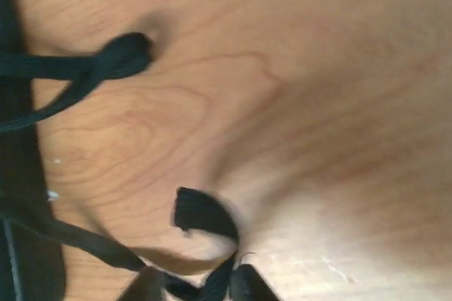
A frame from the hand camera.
The lateral offset of the knot at pixel column 123, row 57 from the gripper fingertips is 2.8 cm to the left.
Along the gripper's pointing direction, the knot at pixel column 123, row 57 lies ahead of the fingertips by 6.5 cm.
Measured in the wrist cam image, the knot at pixel column 123, row 57's vertical distance from the end effector's aim line is 4.6 cm up.
